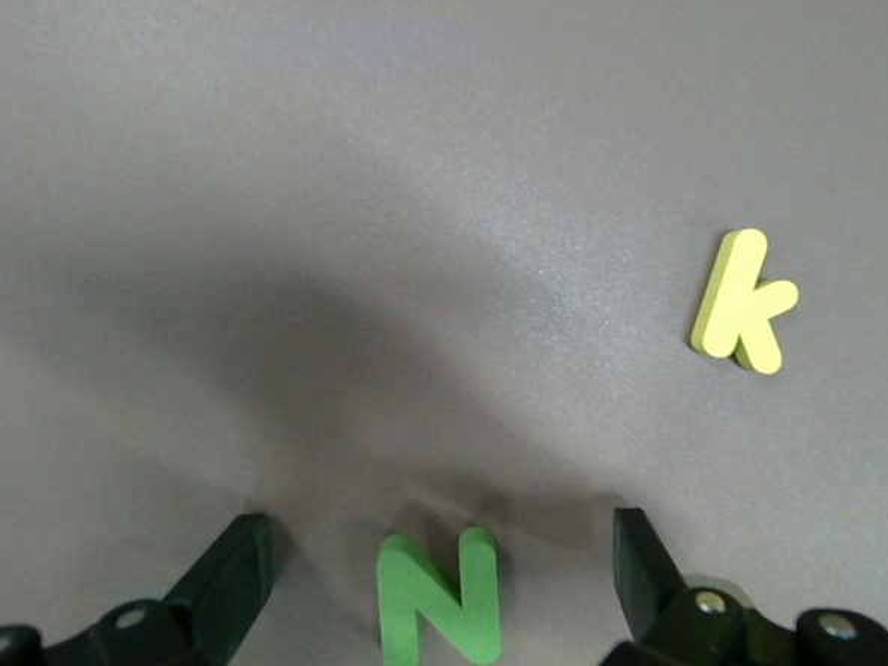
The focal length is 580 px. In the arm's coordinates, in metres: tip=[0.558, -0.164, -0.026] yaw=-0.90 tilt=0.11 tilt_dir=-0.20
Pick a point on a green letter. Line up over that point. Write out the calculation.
Green letter: pixel (417, 590)
Going straight down, the gripper lands at: (443, 520)
Offset right in the picture ≈ -0.007 m
Offset up in the picture ≈ -0.007 m
Picture right, in the arm's axes = (cos(yaw), sin(yaw)) = (cos(-0.90), sin(-0.90)) = (0.622, -0.783)
Picture up, in the arm's axes = (-sin(yaw), cos(yaw)) = (0.783, 0.622)
Move = offset right * picture right + offset up * picture up = -0.007 * (0.622, -0.783) + (-0.007) * (0.783, 0.622) = (-0.010, 0.001) m
Goal = tip + move = (0.558, -0.164) + (-0.010, 0.001) = (0.548, -0.163) m
Distance to move = sqrt((-0.010)^2 + 0.001^2) = 0.010 m
Lined up before moving (within 0.02 m)? 0.010 < 0.02, so yes
